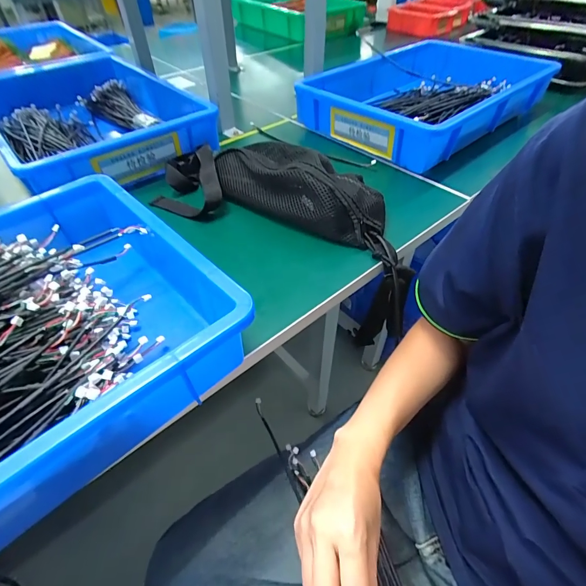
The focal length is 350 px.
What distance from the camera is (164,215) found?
0.488 metres

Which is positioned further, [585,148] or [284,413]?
[284,413]

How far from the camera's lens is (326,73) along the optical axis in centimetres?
63.8

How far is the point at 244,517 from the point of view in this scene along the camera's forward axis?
40.2 cm

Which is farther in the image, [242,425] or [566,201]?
[242,425]

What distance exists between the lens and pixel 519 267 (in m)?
0.248

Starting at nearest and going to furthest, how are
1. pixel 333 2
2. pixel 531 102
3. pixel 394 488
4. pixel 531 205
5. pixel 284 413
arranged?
pixel 531 205 < pixel 394 488 < pixel 531 102 < pixel 284 413 < pixel 333 2

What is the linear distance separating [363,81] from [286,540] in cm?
79.6

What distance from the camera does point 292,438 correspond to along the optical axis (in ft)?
3.333

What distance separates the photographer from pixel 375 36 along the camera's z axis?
1.226 meters

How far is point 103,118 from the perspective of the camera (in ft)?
2.376

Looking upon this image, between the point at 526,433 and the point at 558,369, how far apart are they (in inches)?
2.97

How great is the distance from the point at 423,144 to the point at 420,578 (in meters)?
0.529

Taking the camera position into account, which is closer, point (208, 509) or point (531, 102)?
point (208, 509)

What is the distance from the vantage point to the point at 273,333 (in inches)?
13.22

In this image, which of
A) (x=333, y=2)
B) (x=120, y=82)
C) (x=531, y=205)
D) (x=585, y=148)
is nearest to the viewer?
(x=585, y=148)

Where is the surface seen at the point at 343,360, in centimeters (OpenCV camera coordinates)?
(16.0, 21.0, 108.4)

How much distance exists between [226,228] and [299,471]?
0.324 meters

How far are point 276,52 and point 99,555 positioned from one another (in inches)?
60.79

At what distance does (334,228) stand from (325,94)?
0.296m

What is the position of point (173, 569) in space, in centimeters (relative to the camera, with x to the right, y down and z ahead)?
(-13.5, 31.2, 39.2)

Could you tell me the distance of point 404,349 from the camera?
38.0 centimetres

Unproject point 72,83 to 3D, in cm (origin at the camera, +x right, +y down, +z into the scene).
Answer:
(-51.2, -48.6, 80.2)
